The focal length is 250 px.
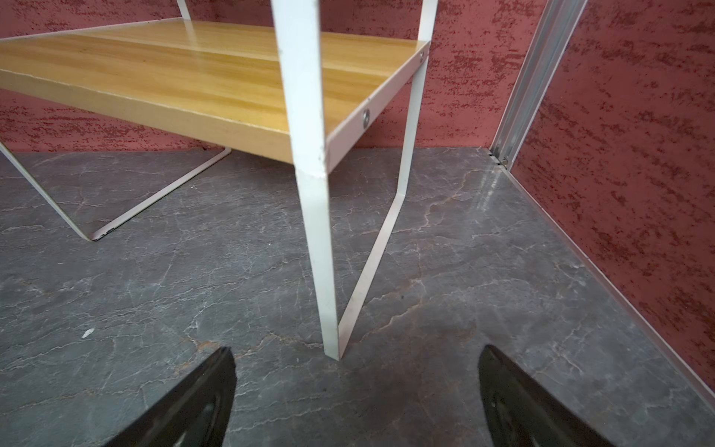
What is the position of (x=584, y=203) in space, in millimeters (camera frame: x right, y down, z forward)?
(307, -19, 333)

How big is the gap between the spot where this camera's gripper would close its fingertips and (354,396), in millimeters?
99

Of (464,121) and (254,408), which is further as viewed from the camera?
(464,121)

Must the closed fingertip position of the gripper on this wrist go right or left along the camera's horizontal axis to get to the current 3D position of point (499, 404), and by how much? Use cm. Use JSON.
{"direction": "right", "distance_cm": 4.6}

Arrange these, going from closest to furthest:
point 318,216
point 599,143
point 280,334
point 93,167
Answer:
point 318,216
point 280,334
point 599,143
point 93,167

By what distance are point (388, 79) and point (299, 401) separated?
7.69 inches

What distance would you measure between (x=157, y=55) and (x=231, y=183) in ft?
0.637

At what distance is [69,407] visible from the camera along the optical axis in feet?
0.537

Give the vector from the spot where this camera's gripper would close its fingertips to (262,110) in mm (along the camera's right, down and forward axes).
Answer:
(-36, -90, 3)

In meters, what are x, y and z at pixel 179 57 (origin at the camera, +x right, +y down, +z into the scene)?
(-0.110, -0.095, 0.158)

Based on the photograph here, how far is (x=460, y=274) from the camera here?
0.804ft

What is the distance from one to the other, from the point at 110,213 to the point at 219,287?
188 mm

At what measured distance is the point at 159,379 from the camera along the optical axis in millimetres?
176

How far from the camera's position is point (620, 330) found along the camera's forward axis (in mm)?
208

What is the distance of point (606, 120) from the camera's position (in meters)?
0.303

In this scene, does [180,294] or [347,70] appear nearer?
[347,70]

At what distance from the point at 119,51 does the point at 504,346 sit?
0.338m

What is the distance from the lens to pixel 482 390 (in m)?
0.092

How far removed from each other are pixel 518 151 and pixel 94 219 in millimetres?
625

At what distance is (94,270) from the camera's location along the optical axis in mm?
239

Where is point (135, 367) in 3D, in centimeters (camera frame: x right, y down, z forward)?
(-15.7, 10.0, 18.0)

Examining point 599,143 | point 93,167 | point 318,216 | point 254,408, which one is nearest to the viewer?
point 318,216

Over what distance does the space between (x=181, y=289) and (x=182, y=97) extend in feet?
0.591

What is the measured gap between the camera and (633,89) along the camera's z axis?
0.900 ft

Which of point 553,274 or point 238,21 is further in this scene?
point 238,21

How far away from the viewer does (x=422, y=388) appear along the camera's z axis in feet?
0.576

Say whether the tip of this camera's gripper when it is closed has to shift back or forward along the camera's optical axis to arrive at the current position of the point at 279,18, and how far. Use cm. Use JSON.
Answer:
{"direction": "back", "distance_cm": 3.1}
